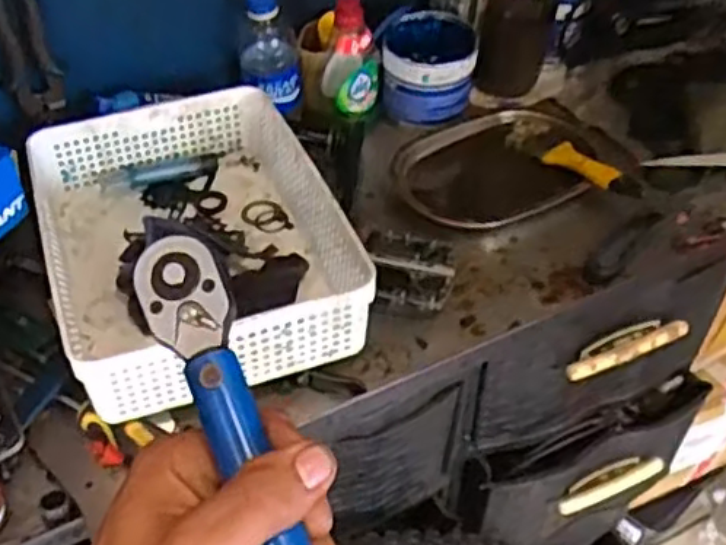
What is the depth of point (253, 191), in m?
0.729
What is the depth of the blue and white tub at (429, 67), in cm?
93.6
